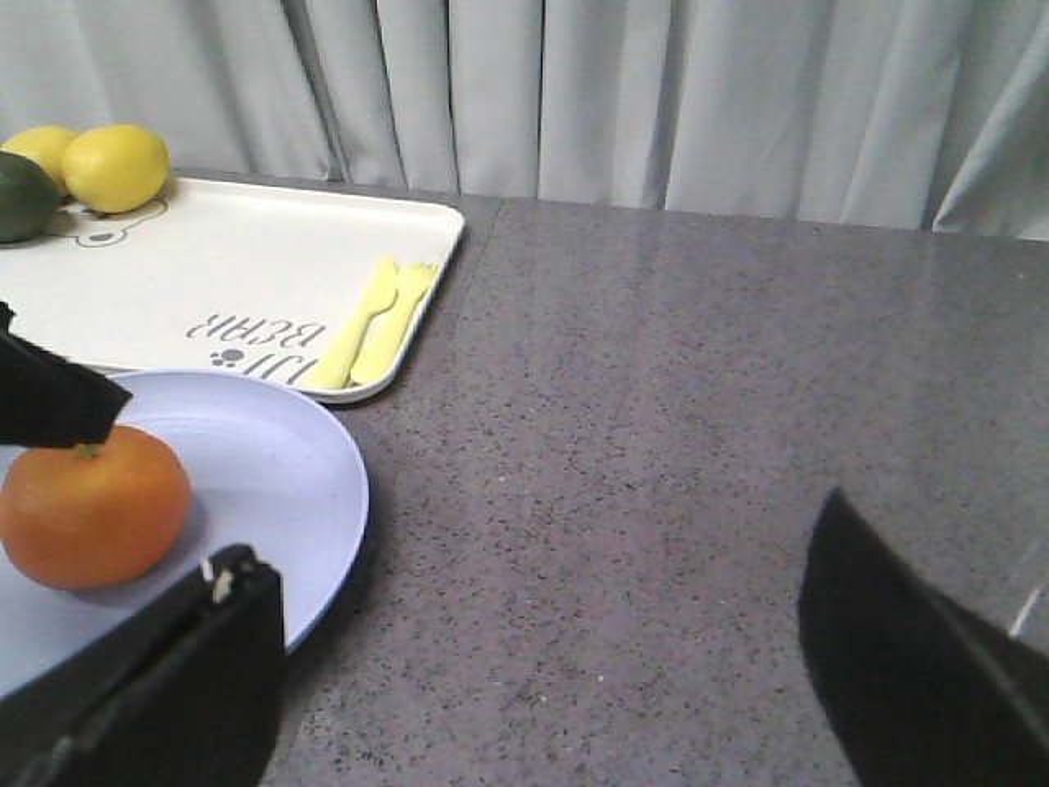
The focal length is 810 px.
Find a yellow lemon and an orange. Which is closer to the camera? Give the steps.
Yellow lemon: at (115, 164), depth ≈ 62.4 cm
Orange: at (92, 515), depth ≈ 32.7 cm
Comparison: 32.7 < 62.4
Answer: orange
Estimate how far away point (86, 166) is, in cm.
61.7
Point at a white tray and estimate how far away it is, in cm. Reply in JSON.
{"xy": [238, 277], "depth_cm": 58.3}
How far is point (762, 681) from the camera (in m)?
0.334
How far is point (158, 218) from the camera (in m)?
0.653
